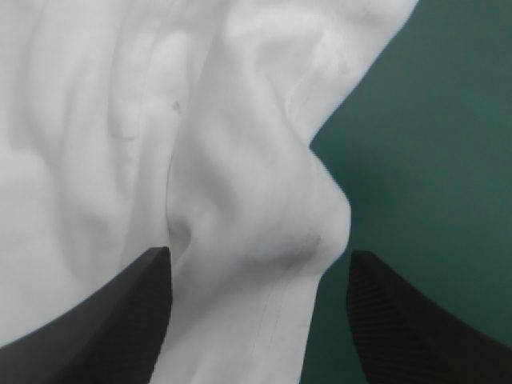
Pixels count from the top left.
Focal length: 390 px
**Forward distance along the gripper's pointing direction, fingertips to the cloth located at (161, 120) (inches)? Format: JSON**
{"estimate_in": 1.5}

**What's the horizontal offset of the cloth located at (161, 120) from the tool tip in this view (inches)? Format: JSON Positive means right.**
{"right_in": -1.4}

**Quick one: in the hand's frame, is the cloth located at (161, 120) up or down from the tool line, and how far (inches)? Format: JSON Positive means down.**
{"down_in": -1.6}

